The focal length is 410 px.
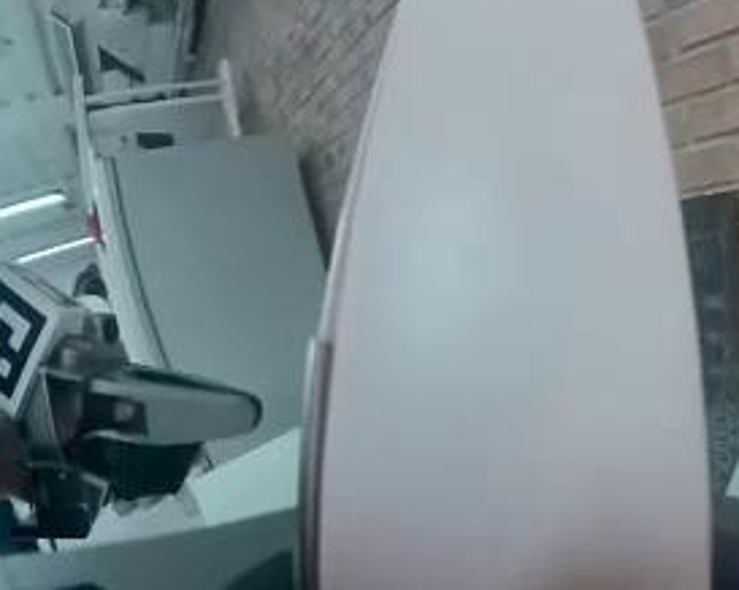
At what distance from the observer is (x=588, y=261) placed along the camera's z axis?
6.2cm

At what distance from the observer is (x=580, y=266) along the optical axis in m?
0.062

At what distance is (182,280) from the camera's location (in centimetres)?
109.2

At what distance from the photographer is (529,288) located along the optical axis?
0.064 metres

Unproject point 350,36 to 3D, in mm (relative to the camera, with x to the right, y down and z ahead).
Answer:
(-83, -629, 946)

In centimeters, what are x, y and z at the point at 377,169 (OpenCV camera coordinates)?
(0.1, -2.3, 7.6)

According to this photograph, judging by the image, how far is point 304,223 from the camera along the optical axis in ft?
4.084

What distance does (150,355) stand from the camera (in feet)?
3.444

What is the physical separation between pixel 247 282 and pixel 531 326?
116.2 cm

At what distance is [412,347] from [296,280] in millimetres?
1182

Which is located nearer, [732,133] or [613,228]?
[613,228]

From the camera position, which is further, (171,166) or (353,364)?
(171,166)

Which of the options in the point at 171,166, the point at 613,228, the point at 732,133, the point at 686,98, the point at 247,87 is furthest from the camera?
the point at 247,87

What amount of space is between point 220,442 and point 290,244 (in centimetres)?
56.5

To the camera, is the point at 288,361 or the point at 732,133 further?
the point at 288,361

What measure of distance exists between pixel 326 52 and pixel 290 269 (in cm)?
60.3

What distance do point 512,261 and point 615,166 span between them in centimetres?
2.8

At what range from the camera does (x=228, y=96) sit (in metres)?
1.625

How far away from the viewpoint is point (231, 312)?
45.07 inches

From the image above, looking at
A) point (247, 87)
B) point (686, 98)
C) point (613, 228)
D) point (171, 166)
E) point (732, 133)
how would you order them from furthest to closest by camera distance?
point (247, 87) → point (171, 166) → point (686, 98) → point (732, 133) → point (613, 228)

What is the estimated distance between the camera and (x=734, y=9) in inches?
10.68

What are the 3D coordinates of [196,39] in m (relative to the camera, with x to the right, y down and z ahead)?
(-1.118, -1.457, 2.290)

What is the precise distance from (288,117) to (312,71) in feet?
0.823
